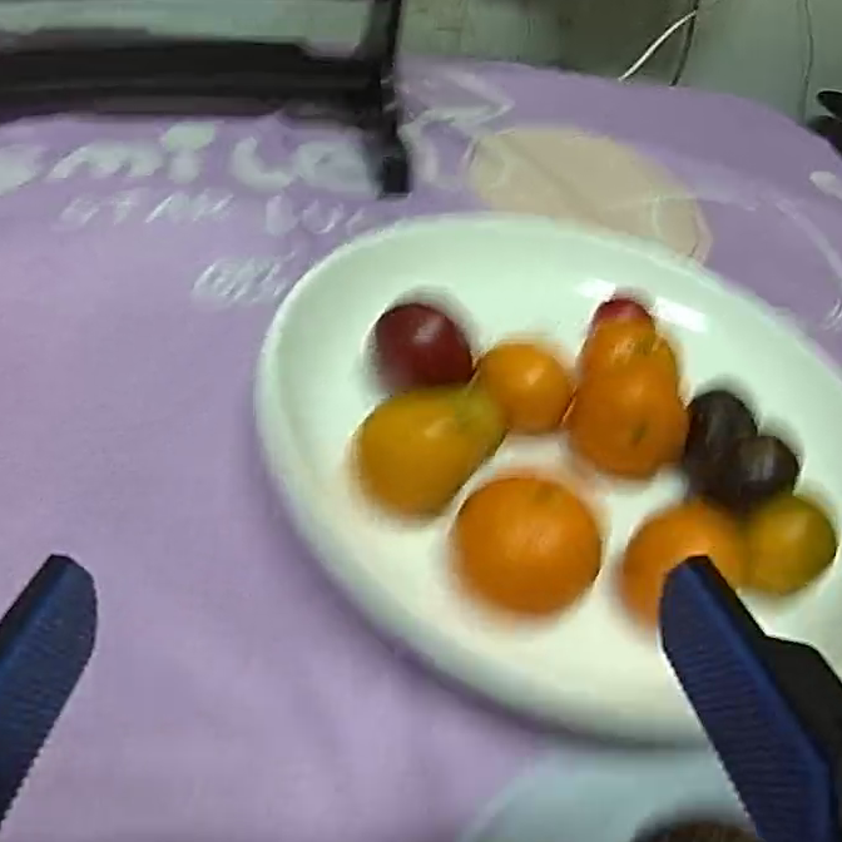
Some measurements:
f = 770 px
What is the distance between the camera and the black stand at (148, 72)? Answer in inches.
17.3
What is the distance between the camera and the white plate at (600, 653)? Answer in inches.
8.5
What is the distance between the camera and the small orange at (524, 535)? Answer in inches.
8.1
